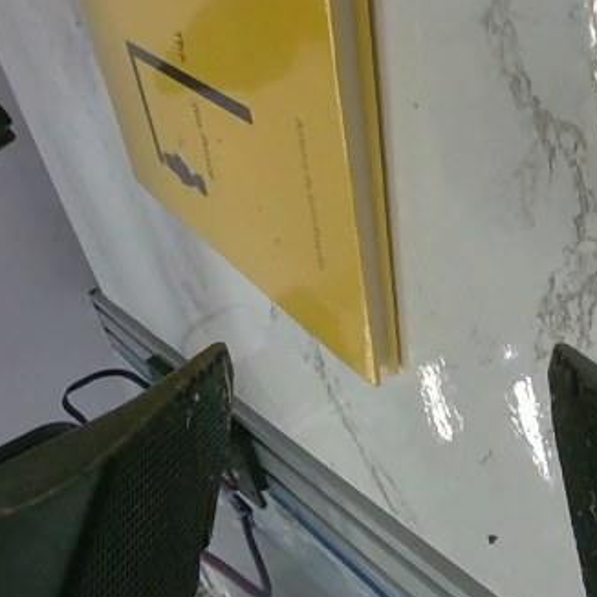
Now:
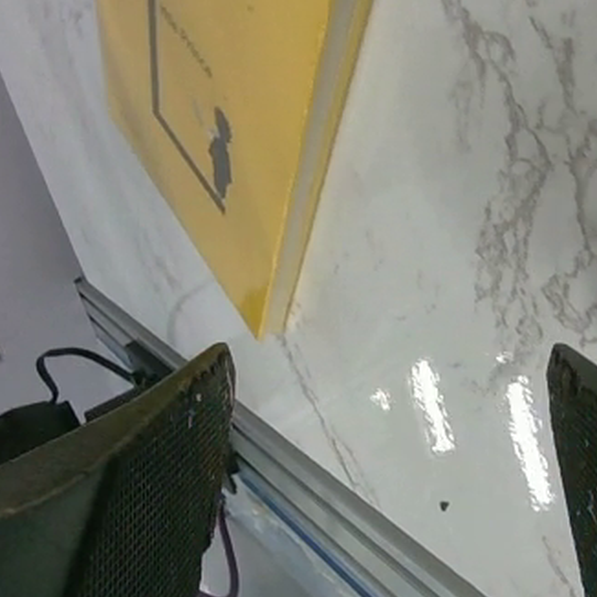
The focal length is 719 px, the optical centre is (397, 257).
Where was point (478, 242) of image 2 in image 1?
[540, 307]
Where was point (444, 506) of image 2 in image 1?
[492, 539]
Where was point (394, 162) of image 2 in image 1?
[452, 224]
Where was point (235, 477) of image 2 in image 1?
[264, 493]
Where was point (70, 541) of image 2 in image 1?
on the gripper
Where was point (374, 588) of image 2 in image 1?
out of view
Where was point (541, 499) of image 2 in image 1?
hidden
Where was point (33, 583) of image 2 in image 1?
on the gripper
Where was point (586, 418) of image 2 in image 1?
on the gripper
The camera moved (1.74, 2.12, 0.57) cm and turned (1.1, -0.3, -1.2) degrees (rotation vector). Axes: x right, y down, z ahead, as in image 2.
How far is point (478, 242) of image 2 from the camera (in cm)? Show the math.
In image 1: (540, 307)
Lens distortion: small
Without the rotation = (540, 307) rotated by (-1.1, 0.3, 1.2) degrees = (543, 324)
Parallax in y = 324 - 242 = 82 px
Pixels from centre = 324 - 257 = 67 px
Depth = (focal length · move down - pixels from centre · move ahead) / parallax = (719 · 2.12 - 67 · 0.57) / 82 = (1524.28 - 38.19) / 82 = 1486.09 / 82 = 18.1 cm
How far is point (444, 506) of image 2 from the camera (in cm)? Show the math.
In image 1: (492, 539)
Lens distortion: small
Without the rotation = (492, 539) rotated by (-1.1, 0.3, 1.2) degrees = (490, 557)
Parallax in y = 557 - 506 = 51 px
Pixels from centre = 557 - 257 = 300 px
Depth = (focal length · move down - pixels from centre · move ahead) / parallax = (719 · 2.12 - 300 · 0.57) / 51 = (1524.28 - 171) / 51 = 1353.28 / 51 = 26.5 cm
